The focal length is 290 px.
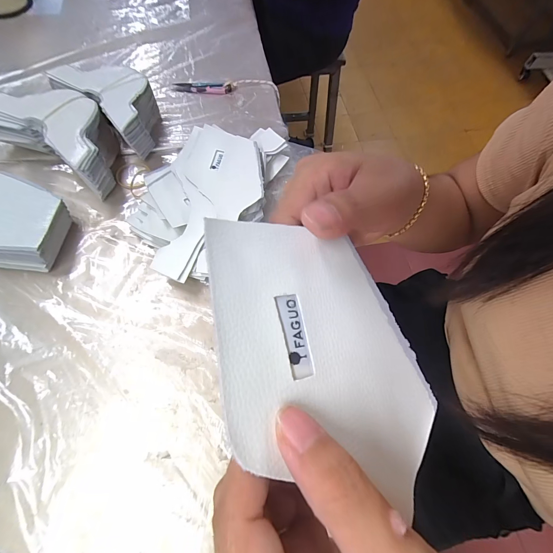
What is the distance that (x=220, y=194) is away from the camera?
0.38 meters

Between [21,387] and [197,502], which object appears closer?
[197,502]

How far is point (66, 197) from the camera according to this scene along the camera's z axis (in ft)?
1.32

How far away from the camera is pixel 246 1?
0.62 meters

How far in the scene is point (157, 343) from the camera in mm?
335

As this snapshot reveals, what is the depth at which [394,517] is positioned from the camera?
88 millimetres

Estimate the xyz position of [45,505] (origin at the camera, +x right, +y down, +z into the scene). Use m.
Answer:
(-0.212, 0.210, 0.269)

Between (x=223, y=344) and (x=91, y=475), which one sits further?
(x=91, y=475)

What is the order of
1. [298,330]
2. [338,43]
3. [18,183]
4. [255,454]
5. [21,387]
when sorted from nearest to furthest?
[255,454] → [298,330] → [21,387] → [18,183] → [338,43]

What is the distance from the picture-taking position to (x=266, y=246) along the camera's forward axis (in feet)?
0.42

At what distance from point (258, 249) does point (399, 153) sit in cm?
163.9

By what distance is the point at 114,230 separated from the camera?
38.9 centimetres

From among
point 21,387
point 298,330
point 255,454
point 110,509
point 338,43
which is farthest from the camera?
point 338,43

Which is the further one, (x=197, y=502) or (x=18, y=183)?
(x=18, y=183)

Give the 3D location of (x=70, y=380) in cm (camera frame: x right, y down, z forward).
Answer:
(-22.0, 11.1, 31.3)

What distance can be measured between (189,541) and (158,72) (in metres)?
0.67

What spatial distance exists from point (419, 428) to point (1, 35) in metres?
0.88

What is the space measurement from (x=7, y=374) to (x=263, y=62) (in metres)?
0.62

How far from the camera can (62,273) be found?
0.36 meters

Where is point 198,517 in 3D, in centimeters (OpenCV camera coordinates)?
(-7.2, 22.3, 27.1)

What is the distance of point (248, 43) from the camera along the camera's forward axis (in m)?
0.57

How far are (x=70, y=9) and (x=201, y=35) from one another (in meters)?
0.28

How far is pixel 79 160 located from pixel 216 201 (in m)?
0.17
